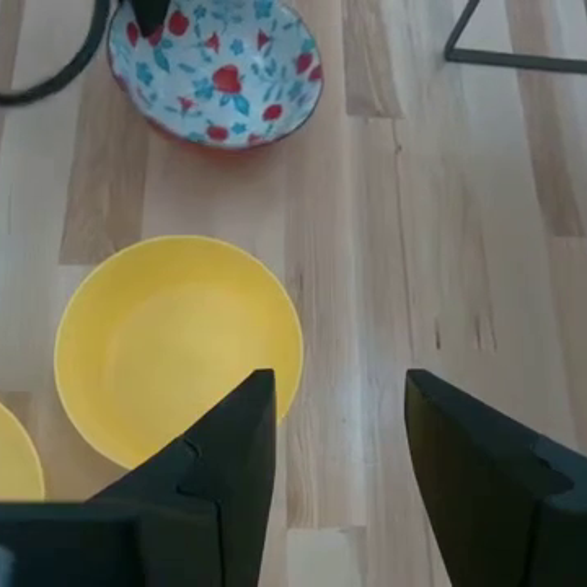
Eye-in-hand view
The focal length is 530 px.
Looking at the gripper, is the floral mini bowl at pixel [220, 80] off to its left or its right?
left
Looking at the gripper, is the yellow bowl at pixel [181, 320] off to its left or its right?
left
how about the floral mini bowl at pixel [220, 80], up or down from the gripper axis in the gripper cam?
up
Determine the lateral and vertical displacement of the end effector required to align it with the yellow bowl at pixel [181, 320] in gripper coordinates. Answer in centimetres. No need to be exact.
7 centimeters to the left, then 6 centimeters down
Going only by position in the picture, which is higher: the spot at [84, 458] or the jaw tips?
the jaw tips
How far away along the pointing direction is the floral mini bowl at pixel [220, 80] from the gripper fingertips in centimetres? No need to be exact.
27 centimeters
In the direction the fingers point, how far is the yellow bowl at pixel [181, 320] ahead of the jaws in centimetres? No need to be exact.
18 centimeters
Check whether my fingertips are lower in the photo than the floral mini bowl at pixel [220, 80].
yes
